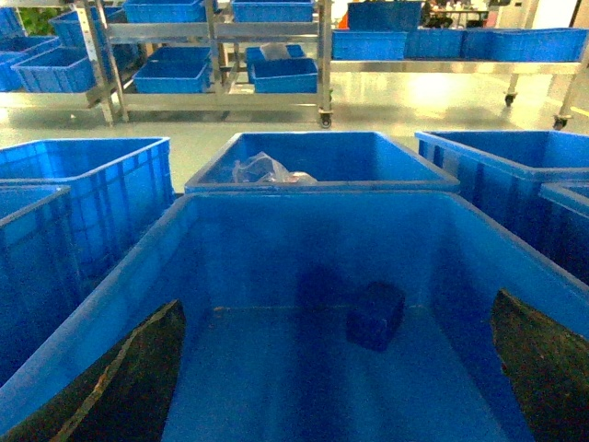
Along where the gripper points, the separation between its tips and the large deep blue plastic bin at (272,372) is eighteen centimetres.
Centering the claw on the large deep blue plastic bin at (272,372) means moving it four centimetres to the left and twenty-six centimetres down.
